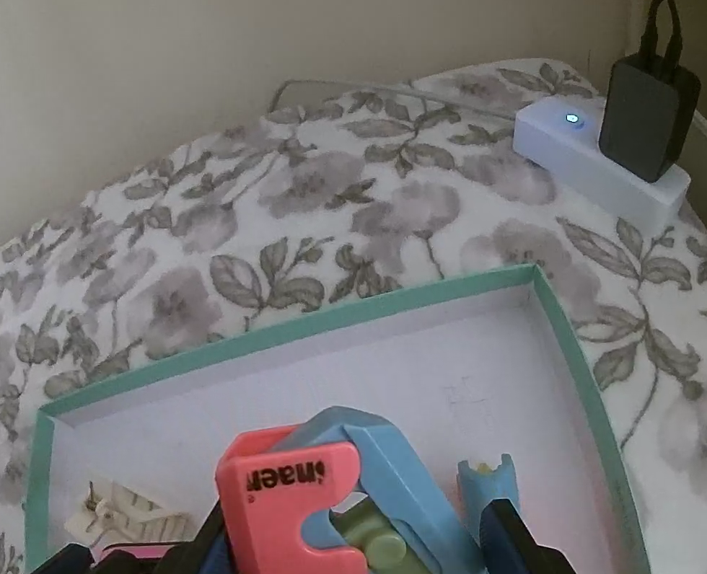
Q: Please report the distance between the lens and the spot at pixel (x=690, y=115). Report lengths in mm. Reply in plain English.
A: The spot at pixel (x=690, y=115) lies at roughly 180 millimeters from the camera.
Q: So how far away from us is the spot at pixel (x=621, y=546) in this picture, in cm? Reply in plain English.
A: From the lens, the spot at pixel (x=621, y=546) is about 12.8 centimeters away.
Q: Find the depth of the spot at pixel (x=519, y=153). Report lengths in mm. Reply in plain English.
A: Seen from the camera, the spot at pixel (x=519, y=153) lies at a depth of 285 millimeters.
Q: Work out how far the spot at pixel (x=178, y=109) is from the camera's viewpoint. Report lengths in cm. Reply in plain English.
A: The estimated depth of the spot at pixel (x=178, y=109) from the camera is 41.0 centimeters.
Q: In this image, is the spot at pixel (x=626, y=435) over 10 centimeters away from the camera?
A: Yes.
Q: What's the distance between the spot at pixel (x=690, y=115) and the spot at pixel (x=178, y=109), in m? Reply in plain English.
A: The real-world distance between the spot at pixel (x=690, y=115) and the spot at pixel (x=178, y=109) is approximately 0.431 meters.
